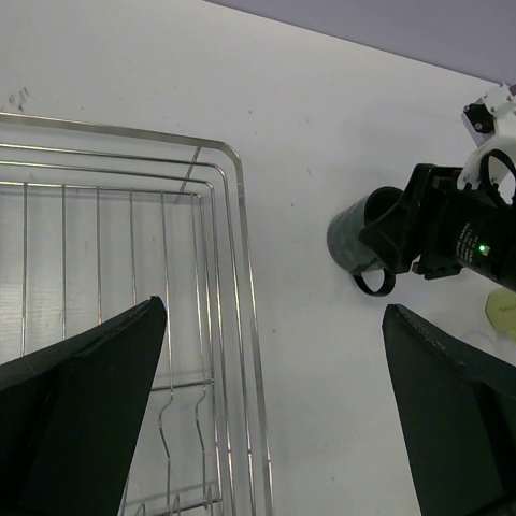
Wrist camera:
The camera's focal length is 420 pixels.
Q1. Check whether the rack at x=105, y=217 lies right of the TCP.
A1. no

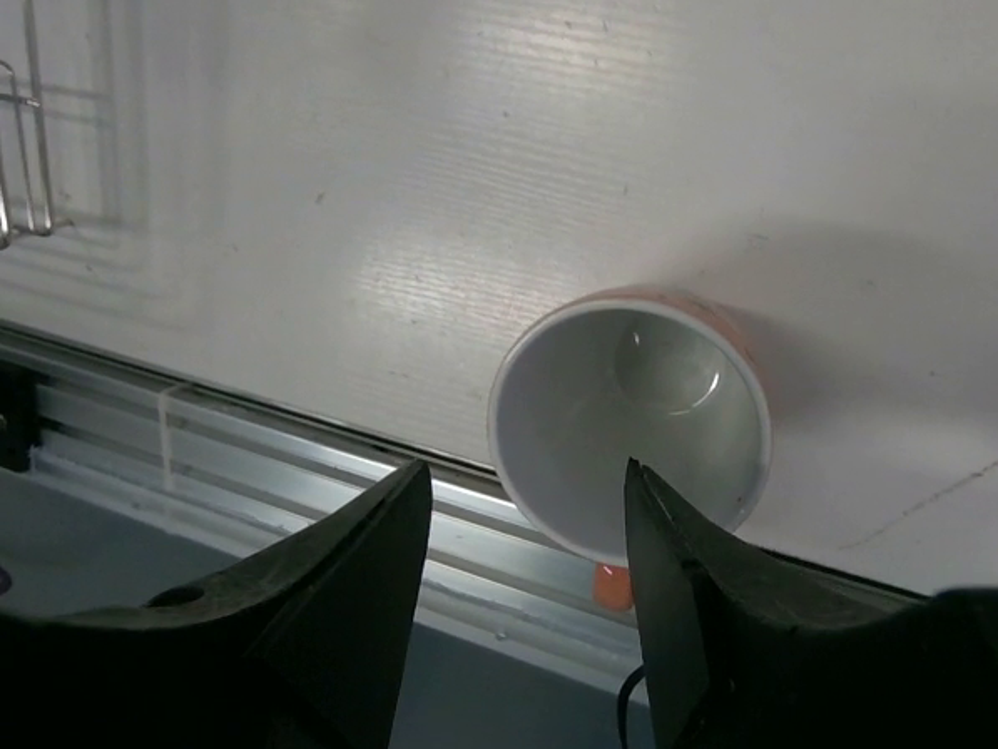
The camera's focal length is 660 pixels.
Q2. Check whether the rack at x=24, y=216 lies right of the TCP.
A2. no

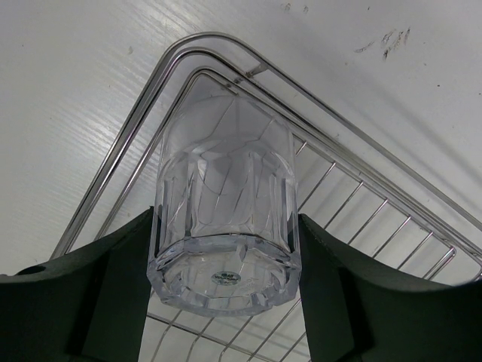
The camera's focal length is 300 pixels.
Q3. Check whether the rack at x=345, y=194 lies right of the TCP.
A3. yes

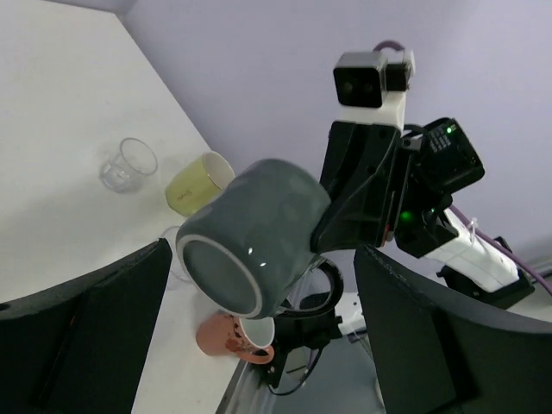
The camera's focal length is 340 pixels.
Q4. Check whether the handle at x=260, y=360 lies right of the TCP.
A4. no

